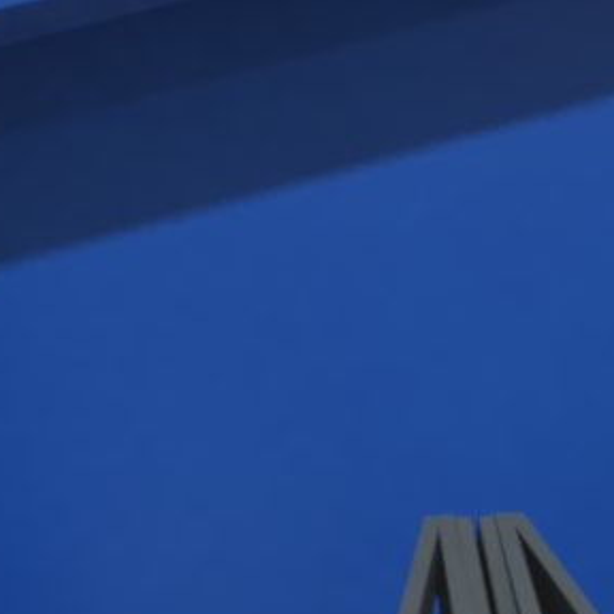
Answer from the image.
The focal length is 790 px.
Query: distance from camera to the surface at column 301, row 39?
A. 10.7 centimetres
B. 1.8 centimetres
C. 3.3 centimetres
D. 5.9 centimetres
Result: A
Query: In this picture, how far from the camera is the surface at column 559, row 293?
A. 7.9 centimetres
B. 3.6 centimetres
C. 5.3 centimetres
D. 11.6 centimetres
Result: D
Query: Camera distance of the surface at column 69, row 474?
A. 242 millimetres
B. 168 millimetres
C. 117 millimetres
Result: C
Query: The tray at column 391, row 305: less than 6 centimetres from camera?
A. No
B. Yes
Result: A
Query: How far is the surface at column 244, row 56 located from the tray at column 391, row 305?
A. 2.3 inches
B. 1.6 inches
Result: B
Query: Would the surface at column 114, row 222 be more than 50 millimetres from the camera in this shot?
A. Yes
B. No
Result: A
